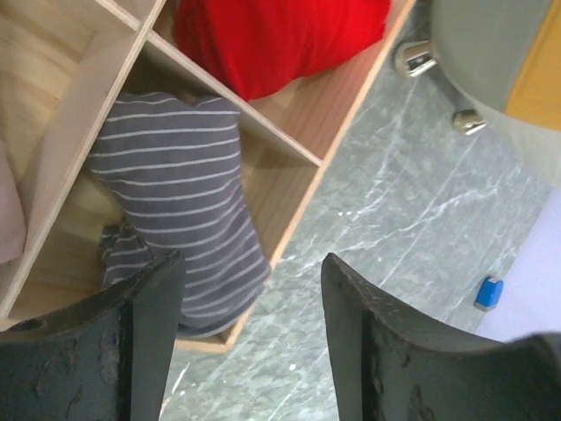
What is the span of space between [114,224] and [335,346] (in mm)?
125

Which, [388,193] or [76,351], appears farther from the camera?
[388,193]

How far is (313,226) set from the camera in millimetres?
291

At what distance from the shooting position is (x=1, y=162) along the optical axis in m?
0.121

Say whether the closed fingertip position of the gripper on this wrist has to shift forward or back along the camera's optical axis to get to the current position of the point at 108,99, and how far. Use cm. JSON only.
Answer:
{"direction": "back", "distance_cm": 2.8}

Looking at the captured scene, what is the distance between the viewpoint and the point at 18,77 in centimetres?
14.0

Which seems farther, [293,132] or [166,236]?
[293,132]

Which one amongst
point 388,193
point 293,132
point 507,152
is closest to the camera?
point 293,132

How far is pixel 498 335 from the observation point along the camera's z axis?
0.704m

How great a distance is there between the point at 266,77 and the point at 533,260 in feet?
2.431

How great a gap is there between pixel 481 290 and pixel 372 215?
1.287 feet

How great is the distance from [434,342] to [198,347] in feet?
0.483

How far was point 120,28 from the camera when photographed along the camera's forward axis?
0.124m

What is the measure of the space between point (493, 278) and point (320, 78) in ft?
1.771

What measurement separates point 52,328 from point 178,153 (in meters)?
0.085

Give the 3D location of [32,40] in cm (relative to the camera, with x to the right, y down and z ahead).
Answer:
(-9.4, -6.4, 13.9)

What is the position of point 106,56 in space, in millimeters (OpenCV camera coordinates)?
(-62, -55, 133)

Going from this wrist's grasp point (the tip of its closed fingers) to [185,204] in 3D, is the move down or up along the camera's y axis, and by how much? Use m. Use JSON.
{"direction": "up", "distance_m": 0.021}

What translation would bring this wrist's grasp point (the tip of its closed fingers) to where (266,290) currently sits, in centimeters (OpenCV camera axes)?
(0.1, 4.1, 13.2)

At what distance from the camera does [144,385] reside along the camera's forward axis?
97mm

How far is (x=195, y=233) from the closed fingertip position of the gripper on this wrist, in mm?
26

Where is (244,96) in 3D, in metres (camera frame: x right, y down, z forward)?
(-0.016, -0.051, 0.168)

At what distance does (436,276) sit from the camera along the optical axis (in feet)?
1.574

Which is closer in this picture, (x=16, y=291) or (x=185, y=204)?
(x=16, y=291)

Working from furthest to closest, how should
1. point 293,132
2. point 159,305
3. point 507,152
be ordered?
point 507,152 > point 293,132 > point 159,305

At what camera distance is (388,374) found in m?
0.067

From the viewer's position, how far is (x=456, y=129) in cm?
37.8
